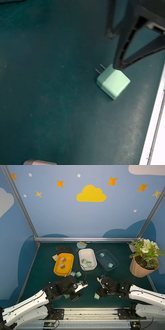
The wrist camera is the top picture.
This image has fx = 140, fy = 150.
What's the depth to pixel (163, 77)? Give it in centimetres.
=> 25.6
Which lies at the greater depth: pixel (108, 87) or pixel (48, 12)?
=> pixel (48, 12)
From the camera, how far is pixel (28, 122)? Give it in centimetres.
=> 24.2
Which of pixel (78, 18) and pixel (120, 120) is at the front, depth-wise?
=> pixel (120, 120)
